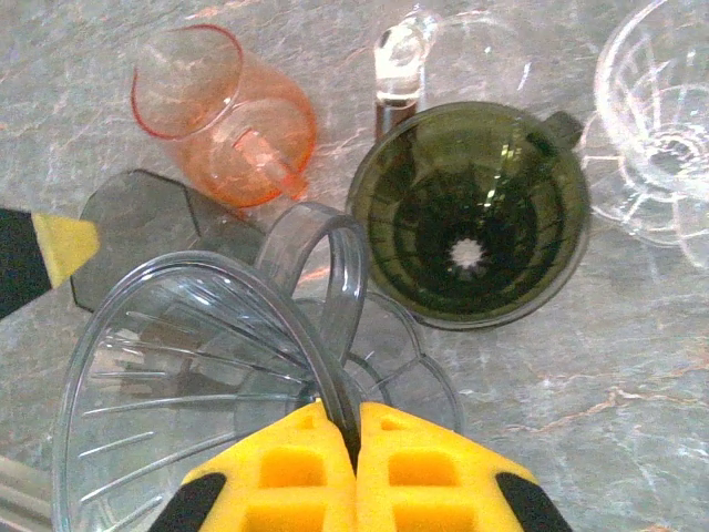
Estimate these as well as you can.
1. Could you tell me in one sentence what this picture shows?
A gripper with yellow fingers holds the rim of a clear grey ribbed dripper on a grey marbled surface, with other see-through items in green, orange, grey and clear lying around it.
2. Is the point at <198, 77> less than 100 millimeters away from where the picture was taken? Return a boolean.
false
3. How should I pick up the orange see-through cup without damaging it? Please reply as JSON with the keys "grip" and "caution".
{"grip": "Hold it gently around the body or by its handle", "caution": "Avoid squeezing the thin rim or knocking it against the pieces nearby, since it may crack or scratch"}
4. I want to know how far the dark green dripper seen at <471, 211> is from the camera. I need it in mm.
251
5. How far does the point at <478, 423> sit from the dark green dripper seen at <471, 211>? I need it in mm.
122
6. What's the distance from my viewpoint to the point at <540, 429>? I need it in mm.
237
